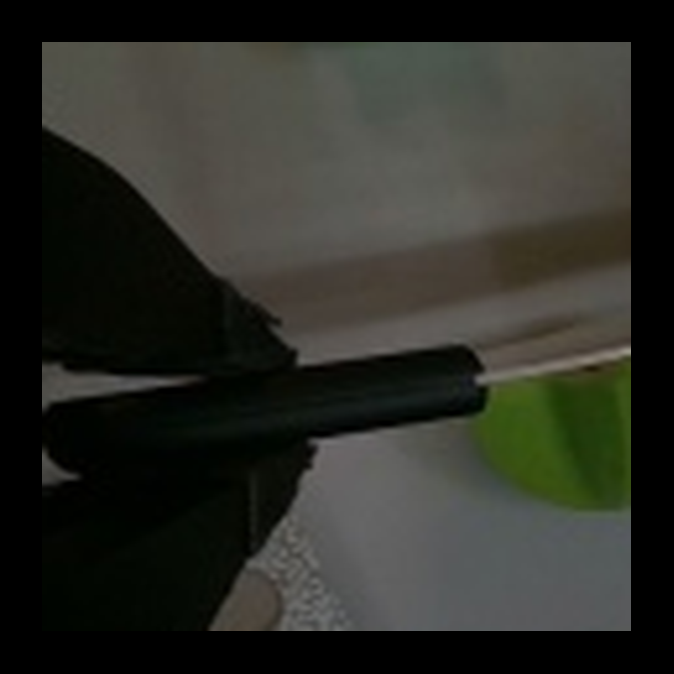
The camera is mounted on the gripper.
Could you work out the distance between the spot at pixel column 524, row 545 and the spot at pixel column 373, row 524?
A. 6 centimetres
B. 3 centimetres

B

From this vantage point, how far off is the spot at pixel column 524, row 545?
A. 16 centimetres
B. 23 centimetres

B

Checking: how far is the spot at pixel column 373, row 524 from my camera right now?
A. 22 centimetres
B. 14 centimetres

A

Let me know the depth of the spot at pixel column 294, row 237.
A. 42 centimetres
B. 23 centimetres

B

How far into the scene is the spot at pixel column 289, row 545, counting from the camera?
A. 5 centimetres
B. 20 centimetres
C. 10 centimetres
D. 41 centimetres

B

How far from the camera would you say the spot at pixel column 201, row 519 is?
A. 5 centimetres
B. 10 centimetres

B

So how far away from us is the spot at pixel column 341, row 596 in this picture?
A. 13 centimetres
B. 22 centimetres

B

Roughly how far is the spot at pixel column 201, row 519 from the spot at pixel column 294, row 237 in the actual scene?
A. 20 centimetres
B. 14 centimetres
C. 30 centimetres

B

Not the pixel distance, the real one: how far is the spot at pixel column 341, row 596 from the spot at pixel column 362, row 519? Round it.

2 centimetres

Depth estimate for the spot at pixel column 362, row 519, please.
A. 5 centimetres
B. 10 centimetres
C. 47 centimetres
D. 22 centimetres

D

